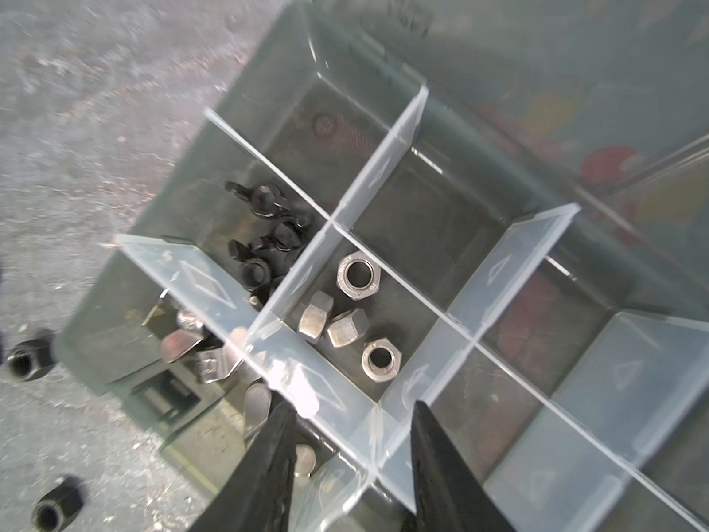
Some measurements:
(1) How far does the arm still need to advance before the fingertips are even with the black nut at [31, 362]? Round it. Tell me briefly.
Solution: Approx. 8 cm.
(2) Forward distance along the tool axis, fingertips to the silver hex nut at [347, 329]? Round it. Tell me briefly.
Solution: Roughly 6 cm ahead of the tips.
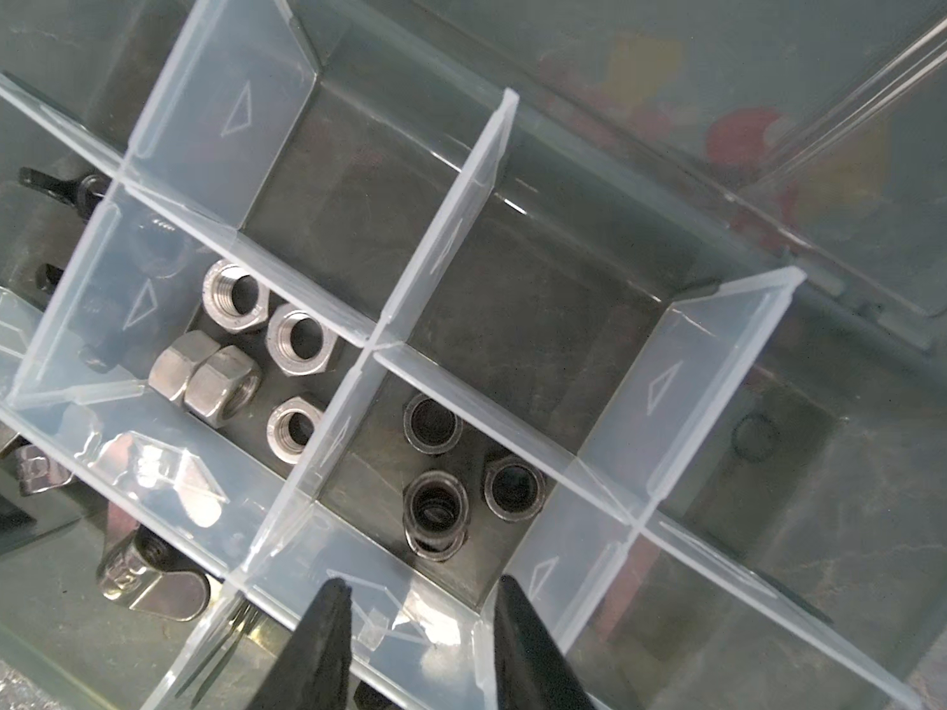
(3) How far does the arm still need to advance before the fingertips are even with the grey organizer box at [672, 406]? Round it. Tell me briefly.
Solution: Approx. 3 cm.
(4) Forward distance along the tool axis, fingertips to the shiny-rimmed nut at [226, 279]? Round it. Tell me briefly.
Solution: Roughly 9 cm ahead of the tips.
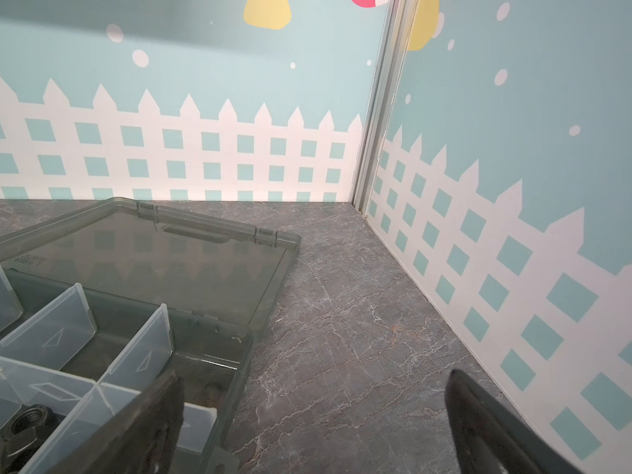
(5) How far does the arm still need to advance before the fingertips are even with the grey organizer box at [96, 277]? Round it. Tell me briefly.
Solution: Approx. 19 cm.
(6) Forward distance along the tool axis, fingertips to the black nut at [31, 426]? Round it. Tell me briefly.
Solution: Roughly 4 cm ahead of the tips.
